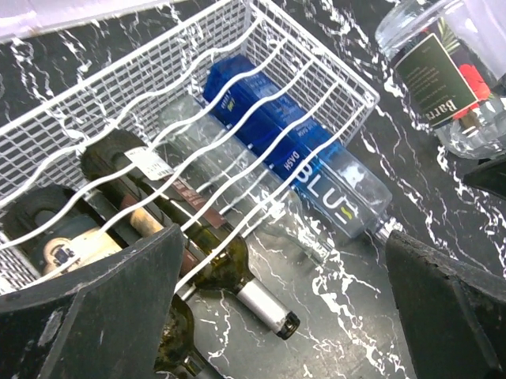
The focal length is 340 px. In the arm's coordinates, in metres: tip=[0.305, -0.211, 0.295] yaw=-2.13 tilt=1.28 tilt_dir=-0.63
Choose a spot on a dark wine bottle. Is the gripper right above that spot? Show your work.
Dark wine bottle: pixel (178, 358)
Where the gripper would land: (234, 291)
Gap right in the picture ≈ -0.050 m
Gap up in the picture ≈ -0.063 m
Picture right, in the arm's axes = (cos(yaw), sin(yaw)) = (cos(-2.13), sin(-2.13)) = (-0.531, -0.848)
Picture up, in the arm's axes = (-sin(yaw), cos(yaw)) = (0.848, -0.531)
Move = gap right · picture right + gap up · picture up = -0.050 · (-0.531, -0.848) + (-0.063) · (0.848, -0.531) = (-0.027, 0.076) m
Goal = tip + move = (0.305, -0.211) + (-0.027, 0.076) = (0.278, -0.135) m
Length of the move = √((-0.027)² + 0.076²) = 0.081 m
Lined up (within 0.02 m)? 0.081 ≥ 0.02, so no
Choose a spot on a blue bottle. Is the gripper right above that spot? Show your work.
Blue bottle: pixel (336, 183)
Where the gripper would land: (234, 291)
Gap right in the picture ≈ 0.113 m
Gap up in the picture ≈ 0.127 m
Picture right, in the arm's axes = (cos(yaw), sin(yaw)) = (cos(-2.13), sin(-2.13)) = (-0.531, -0.848)
Picture up, in the arm's axes = (-sin(yaw), cos(yaw)) = (0.848, -0.531)
Move = gap right · picture right + gap up · picture up = 0.113 · (-0.531, -0.848) + 0.127 · (0.848, -0.531) = (0.048, -0.163) m
Goal = tip + move = (0.305, -0.211) + (0.048, -0.163) = (0.353, -0.374) m
Length of the move = √(0.048² + (-0.163)²) = 0.170 m
Lined up (within 0.02 m)? 0.170 ≥ 0.02, so no
